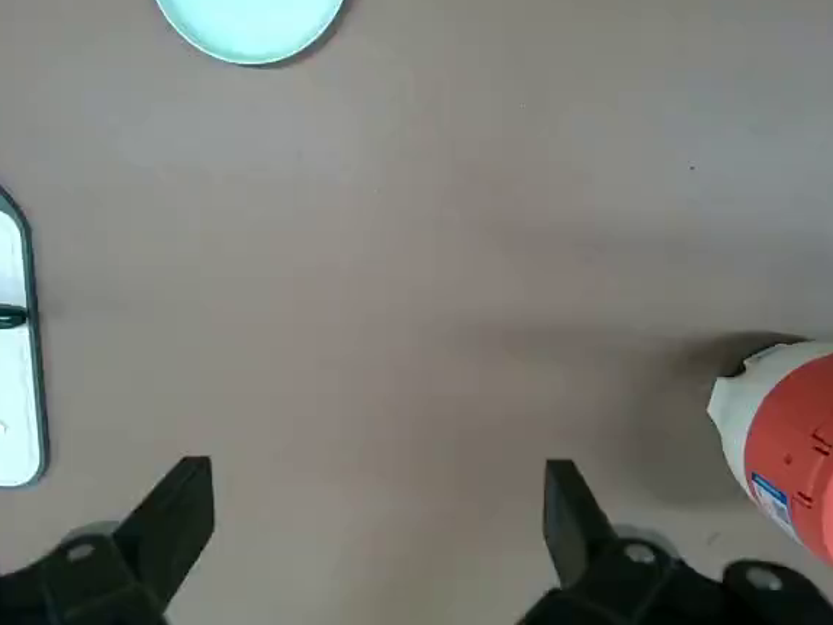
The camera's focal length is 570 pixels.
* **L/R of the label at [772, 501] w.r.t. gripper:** right
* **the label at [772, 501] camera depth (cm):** 45.6
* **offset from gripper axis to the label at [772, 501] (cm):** 29.8 to the right; 16.3 down
